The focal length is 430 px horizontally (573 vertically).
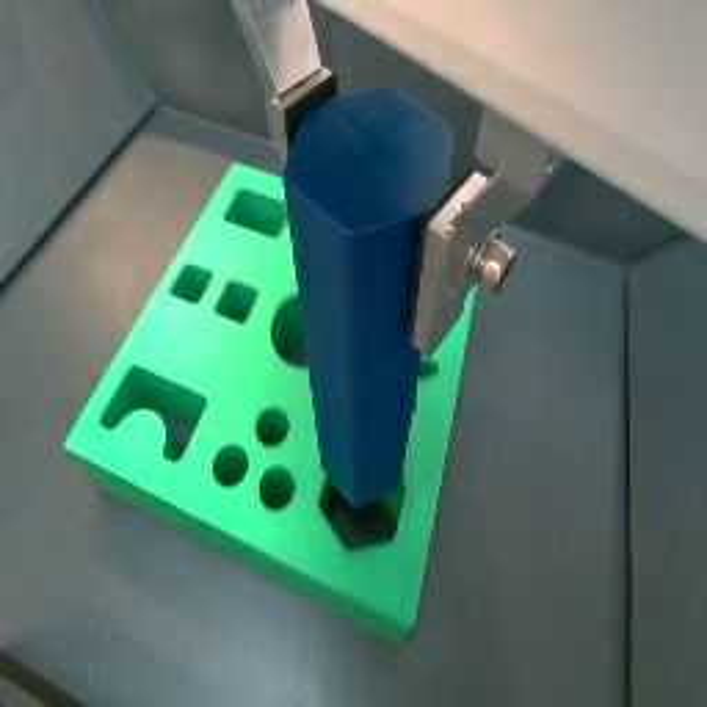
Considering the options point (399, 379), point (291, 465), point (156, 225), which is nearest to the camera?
point (399, 379)

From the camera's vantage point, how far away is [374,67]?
402 mm

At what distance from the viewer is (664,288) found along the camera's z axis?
0.360 metres

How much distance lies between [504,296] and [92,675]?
0.382 meters

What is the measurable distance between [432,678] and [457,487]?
0.322 ft

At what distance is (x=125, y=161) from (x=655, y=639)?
56.0cm

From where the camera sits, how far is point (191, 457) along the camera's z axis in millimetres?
270

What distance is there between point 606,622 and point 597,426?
4.48 inches

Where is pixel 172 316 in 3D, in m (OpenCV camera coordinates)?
(-0.128, -0.021, 0.318)

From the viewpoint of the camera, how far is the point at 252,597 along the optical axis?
28.2 cm

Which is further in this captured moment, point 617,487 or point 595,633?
point 617,487

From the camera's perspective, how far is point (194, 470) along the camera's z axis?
266 mm

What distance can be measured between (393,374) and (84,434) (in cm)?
22.2

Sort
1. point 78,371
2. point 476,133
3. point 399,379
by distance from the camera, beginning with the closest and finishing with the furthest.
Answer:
point 399,379 → point 78,371 → point 476,133

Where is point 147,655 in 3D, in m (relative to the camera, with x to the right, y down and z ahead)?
(-0.123, 0.141, 0.265)

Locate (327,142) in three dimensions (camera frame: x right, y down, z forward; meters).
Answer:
(-0.005, -0.047, 0.127)

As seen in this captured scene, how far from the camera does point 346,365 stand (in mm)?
147

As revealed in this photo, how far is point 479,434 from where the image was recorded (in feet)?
1.110

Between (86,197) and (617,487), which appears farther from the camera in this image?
(86,197)

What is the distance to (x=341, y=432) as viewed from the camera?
7.18 inches

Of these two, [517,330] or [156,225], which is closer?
[517,330]

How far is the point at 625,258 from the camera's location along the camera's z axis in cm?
41.6

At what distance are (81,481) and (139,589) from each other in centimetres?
7.9
